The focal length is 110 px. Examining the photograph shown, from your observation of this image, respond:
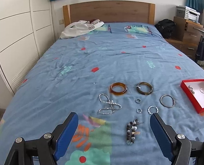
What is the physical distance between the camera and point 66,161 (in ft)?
0.853

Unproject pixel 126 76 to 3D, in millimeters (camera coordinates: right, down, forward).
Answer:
(122, -32, 550)

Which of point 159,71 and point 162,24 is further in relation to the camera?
point 162,24

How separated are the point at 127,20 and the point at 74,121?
189.0 centimetres

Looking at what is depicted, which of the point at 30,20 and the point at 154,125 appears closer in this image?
the point at 154,125

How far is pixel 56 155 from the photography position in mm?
61

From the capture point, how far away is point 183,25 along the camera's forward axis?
128.9 centimetres

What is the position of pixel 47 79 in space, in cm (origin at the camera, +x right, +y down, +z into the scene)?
(-32.6, -2.1, 59.5)

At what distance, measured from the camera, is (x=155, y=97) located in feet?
1.379

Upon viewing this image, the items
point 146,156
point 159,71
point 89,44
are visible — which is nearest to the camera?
point 146,156

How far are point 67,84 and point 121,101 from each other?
0.276m

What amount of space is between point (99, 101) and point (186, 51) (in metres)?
1.984

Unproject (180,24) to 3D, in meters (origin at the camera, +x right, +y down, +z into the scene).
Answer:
(1.330, -1.039, 1.352)

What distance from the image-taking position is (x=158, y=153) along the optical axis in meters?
0.248

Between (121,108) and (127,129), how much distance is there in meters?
0.089

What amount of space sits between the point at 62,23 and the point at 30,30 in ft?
2.588

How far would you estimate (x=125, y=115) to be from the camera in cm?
37.4

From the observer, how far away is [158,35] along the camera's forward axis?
126.9cm

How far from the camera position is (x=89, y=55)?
773 mm

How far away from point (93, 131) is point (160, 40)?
123.2cm

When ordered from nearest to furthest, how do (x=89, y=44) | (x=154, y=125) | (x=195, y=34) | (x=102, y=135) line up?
(x=154, y=125) → (x=102, y=135) → (x=89, y=44) → (x=195, y=34)

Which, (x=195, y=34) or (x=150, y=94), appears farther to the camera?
(x=195, y=34)

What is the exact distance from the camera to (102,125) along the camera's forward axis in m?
0.352
